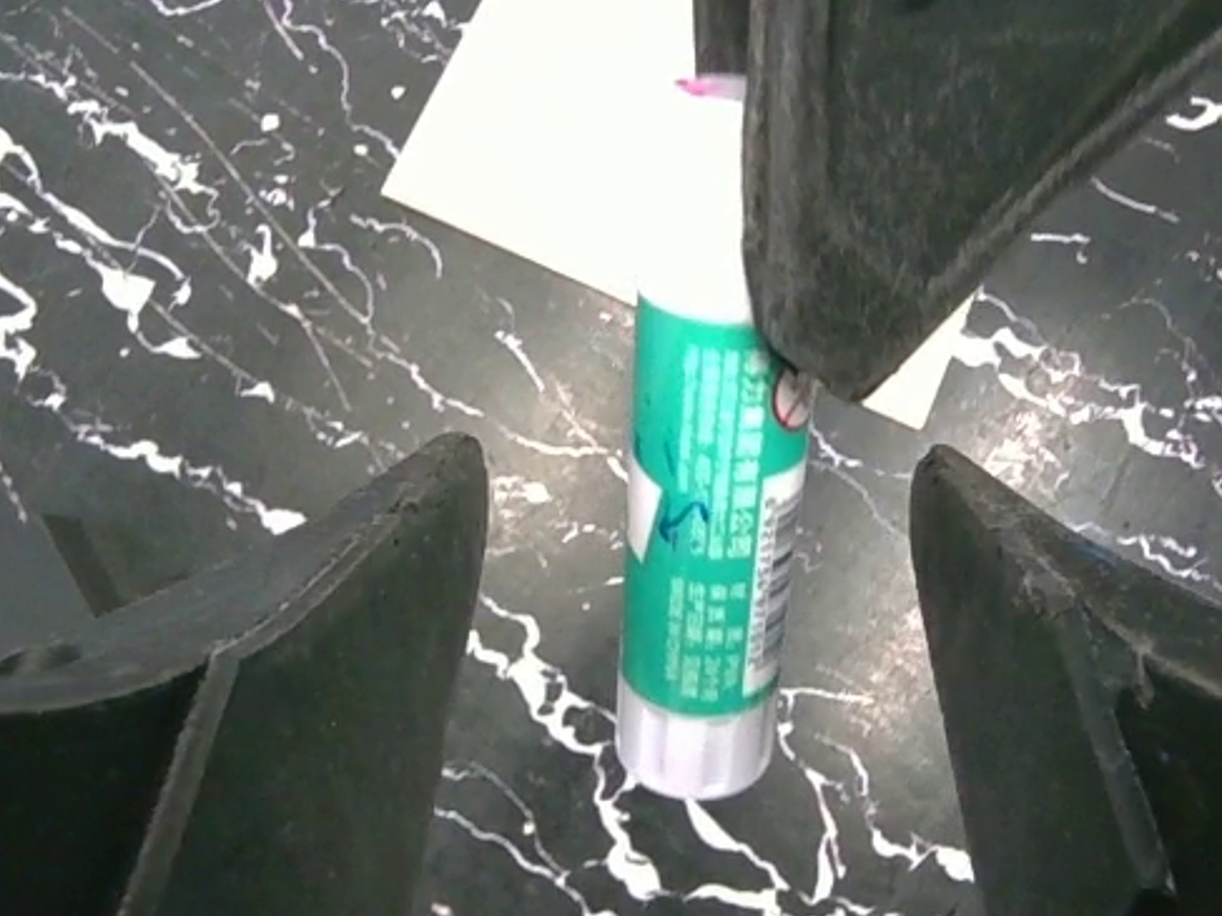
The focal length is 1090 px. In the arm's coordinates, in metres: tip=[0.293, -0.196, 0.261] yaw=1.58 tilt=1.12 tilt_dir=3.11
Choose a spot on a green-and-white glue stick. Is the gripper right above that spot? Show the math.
Green-and-white glue stick: pixel (718, 450)
Going straight down, the gripper lands at: (693, 458)
Error right in the picture ≈ -0.001 m
Error up in the picture ≈ -0.004 m
Picture right, in the arm's axes = (cos(yaw), sin(yaw)) = (cos(1.58), sin(1.58)) = (-0.009, 1.000)
Picture up, in the arm's axes = (-sin(yaw), cos(yaw)) = (-1.000, -0.009)
Move = error right × picture right + error up × picture up = -0.001 × (-0.009, 1.000) + (-0.004) × (-1.000, -0.009) = (0.004, -0.001) m
New position = tip + move = (0.293, -0.196) + (0.004, -0.001) = (0.297, -0.197) m
Distance to move = √(0.004² + (-0.001)²) = 0.004 m
Lined up (within 0.02 m)? 0.004 < 0.02, so yes
